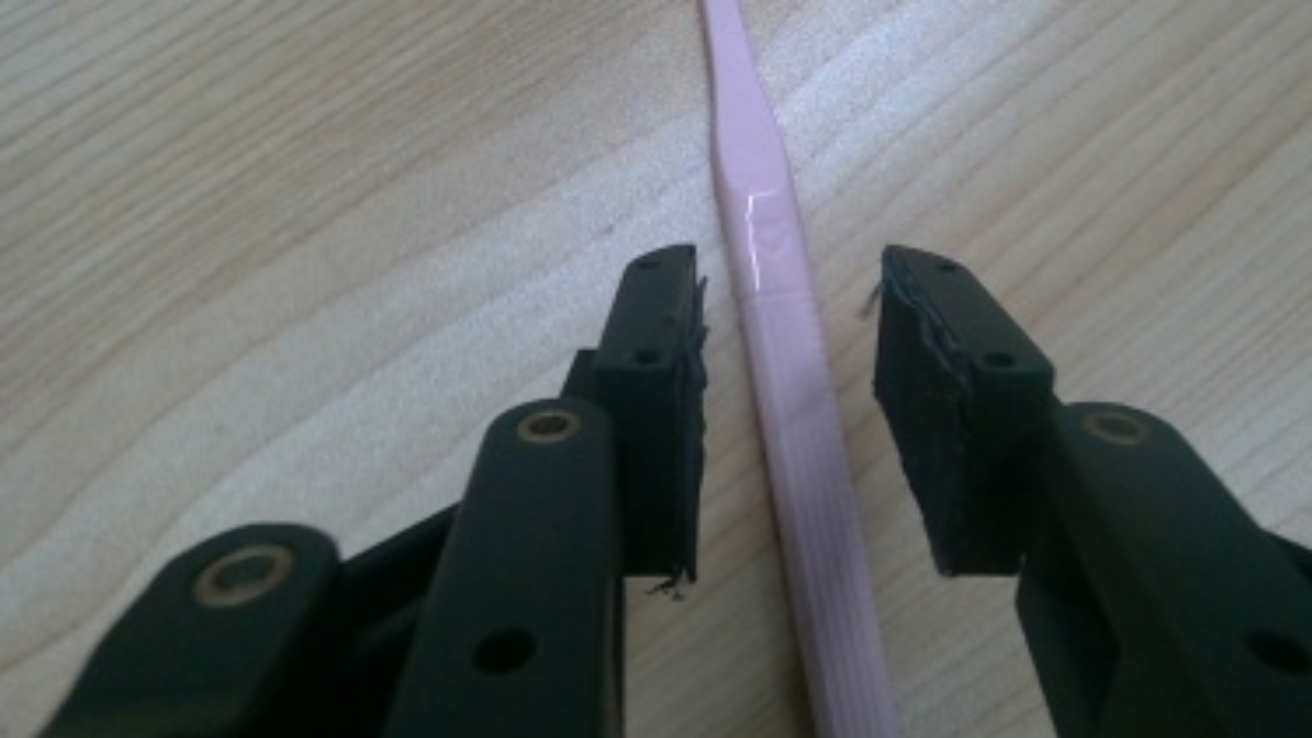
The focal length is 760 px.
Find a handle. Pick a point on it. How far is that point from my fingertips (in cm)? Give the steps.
Where the fingertips would meet: at (809, 335), depth ≈ 11.2 cm
Handle: at (771, 271), depth ≈ 13.2 cm
Forward = object depth − fingertip depth = 13.2 − 11.2 = 2.0 cm
Right of the fingertips ≈ -0.5 cm
Down from the fingertips ≈ -1.1 cm
Total distance = √(forward² + right² + down²) = √(2.0² + (-0.5)² + (-1.1)²) = 2.3 cm
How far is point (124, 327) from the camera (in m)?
0.121
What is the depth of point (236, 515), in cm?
11.9
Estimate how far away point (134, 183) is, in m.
0.124
